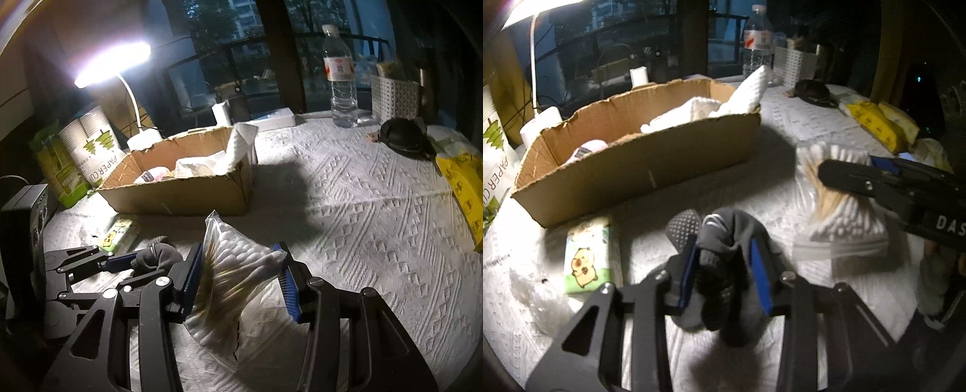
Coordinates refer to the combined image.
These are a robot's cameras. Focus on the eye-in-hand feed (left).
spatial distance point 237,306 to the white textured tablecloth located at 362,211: 6.6 inches.
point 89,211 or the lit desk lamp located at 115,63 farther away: Point 89,211.
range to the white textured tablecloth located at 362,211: 6.8 inches.
